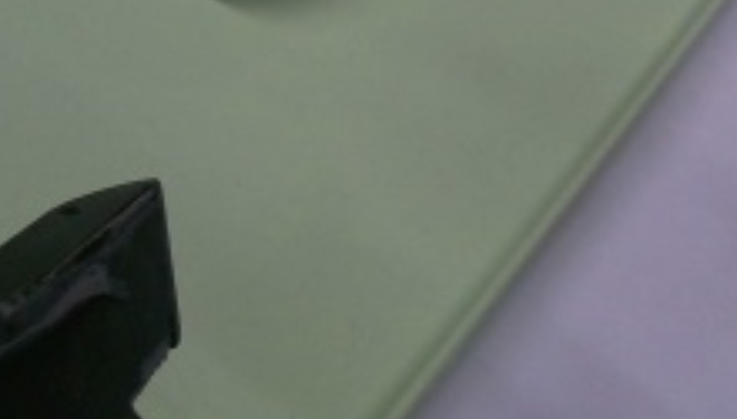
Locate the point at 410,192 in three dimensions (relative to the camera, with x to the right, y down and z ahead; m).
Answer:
(0.011, -0.004, 0.189)

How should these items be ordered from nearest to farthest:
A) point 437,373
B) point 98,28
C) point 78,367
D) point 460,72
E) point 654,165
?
point 78,367, point 437,373, point 654,165, point 460,72, point 98,28

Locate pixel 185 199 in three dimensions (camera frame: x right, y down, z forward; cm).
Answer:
(-4.7, -0.3, 20.0)

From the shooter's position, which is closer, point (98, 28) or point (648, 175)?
point (648, 175)

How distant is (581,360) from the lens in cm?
16.3

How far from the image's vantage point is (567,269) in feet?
0.566

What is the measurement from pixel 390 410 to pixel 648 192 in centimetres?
8.3

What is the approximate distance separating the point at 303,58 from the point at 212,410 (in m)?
0.101

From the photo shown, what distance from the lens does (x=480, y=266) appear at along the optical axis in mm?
176

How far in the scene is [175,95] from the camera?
21.8 centimetres

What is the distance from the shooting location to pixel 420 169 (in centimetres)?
19.2

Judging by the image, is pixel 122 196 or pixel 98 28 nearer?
pixel 122 196

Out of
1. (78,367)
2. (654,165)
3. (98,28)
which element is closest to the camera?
(78,367)

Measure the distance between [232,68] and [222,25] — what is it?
18 millimetres

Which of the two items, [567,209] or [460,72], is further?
[460,72]

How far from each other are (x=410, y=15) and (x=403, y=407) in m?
0.118

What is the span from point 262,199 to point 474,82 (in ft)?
0.217

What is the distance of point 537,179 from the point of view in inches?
7.25

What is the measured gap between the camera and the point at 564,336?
0.543ft

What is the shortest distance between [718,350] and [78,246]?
13.7 centimetres

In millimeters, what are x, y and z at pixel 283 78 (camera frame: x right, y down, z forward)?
(-24, -38, 214)

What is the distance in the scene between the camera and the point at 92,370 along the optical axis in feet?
0.250

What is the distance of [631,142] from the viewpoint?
0.184m
